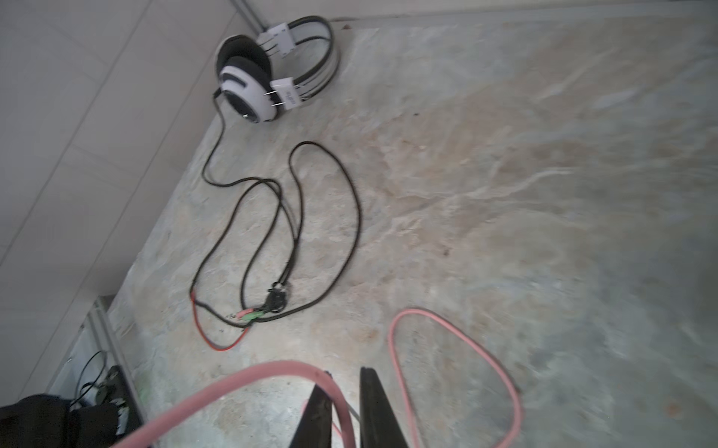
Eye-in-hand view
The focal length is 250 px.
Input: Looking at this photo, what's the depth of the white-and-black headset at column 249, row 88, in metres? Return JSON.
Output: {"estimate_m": 0.40}
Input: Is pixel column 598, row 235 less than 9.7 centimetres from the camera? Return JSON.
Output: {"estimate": false}
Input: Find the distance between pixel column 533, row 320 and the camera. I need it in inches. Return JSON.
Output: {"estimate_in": 9}
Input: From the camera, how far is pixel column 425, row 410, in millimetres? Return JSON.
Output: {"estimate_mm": 236}
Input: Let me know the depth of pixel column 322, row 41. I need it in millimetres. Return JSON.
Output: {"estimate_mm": 471}
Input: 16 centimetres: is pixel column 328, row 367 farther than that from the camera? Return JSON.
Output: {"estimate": true}
